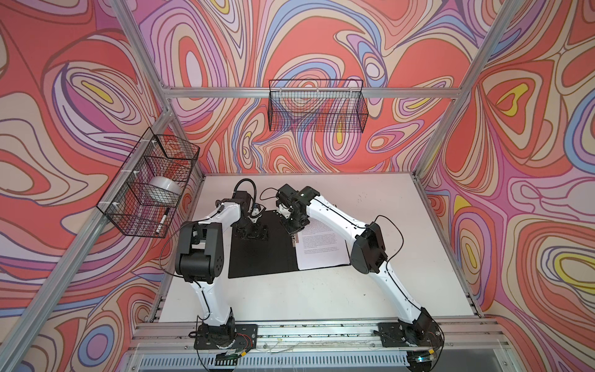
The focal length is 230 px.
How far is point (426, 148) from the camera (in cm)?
116.3
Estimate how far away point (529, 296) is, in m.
0.663
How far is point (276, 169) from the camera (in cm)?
125.8
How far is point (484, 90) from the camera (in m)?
0.838
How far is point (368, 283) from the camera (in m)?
0.873
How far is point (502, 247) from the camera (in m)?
0.749
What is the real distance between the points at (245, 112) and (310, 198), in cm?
56.6
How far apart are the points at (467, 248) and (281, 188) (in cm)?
78.9
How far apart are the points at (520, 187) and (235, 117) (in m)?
1.071
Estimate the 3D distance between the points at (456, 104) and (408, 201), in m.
0.465
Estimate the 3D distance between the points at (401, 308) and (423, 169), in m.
0.843
